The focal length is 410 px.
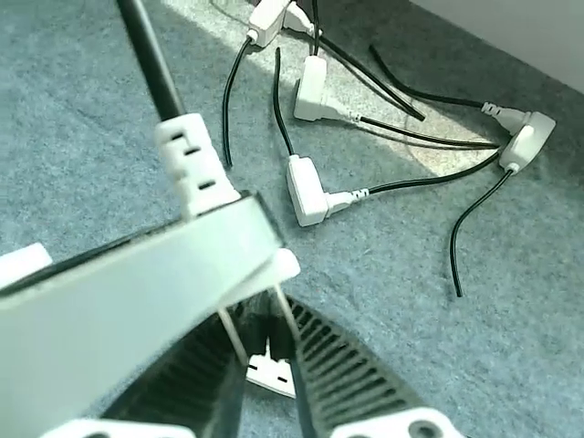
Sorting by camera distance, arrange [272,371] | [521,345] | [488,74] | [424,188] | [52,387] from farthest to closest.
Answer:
1. [488,74]
2. [424,188]
3. [521,345]
4. [272,371]
5. [52,387]

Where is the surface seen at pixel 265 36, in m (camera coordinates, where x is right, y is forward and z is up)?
(-0.034, 0.376, 0.167)

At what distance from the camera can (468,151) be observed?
36.1cm

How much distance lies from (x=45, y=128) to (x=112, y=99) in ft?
0.19

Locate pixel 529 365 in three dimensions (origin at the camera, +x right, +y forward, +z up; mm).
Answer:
(167, 304, -107)

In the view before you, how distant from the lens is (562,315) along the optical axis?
1.046ft

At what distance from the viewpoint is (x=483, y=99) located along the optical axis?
380 millimetres

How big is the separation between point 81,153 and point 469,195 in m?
0.32

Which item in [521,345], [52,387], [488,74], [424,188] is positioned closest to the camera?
[52,387]

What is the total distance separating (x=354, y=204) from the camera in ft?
1.11

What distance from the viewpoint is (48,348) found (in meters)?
0.06

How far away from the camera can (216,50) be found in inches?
14.86

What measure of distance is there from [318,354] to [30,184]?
31.8cm

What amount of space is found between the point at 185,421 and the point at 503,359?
29.0 centimetres

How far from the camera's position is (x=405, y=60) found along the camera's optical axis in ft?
1.27

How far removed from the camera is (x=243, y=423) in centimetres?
27.9

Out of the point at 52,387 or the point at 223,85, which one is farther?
the point at 223,85

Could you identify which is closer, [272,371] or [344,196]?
[272,371]

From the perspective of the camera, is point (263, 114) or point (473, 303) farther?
point (263, 114)

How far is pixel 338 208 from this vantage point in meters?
0.32

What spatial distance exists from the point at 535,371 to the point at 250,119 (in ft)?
0.98

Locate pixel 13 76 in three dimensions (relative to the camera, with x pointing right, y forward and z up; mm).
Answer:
(-250, 355, 125)

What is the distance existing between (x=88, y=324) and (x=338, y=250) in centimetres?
26.7
